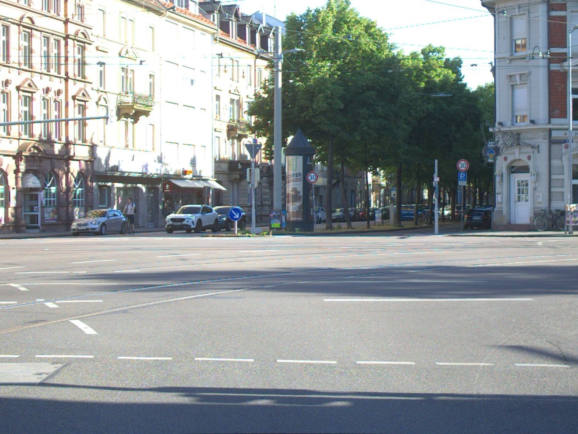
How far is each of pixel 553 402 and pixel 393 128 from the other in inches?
2386

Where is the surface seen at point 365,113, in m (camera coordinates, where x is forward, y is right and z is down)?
(71.78, 4.40, -5.98)

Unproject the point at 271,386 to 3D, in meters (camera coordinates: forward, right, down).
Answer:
(9.58, -0.14, 1.30)

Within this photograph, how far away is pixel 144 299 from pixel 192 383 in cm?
721

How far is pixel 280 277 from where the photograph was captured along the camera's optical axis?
2115cm

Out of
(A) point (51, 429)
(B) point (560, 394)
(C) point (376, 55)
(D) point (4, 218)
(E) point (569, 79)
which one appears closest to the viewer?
(A) point (51, 429)

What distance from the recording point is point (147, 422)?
8.05 meters

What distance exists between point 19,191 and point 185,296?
51400 millimetres

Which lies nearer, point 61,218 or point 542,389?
point 542,389

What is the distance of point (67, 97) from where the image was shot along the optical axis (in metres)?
72.1

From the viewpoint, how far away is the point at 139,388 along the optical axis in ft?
30.5

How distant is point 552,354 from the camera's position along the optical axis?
11.7m

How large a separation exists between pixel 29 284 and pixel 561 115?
41973 mm

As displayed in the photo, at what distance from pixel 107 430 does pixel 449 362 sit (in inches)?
163

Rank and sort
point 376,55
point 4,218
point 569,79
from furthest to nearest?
point 376,55 → point 4,218 → point 569,79

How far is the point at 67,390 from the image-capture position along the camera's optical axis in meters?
9.10

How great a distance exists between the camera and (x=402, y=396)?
30.1 feet

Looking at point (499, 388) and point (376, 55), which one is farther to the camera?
point (376, 55)

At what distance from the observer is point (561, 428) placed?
818 cm

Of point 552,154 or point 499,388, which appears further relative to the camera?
point 552,154

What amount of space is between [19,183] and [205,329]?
5554cm

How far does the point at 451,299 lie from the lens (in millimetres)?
17312

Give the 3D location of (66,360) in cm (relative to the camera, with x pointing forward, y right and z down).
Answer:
(1070, -193, 123)
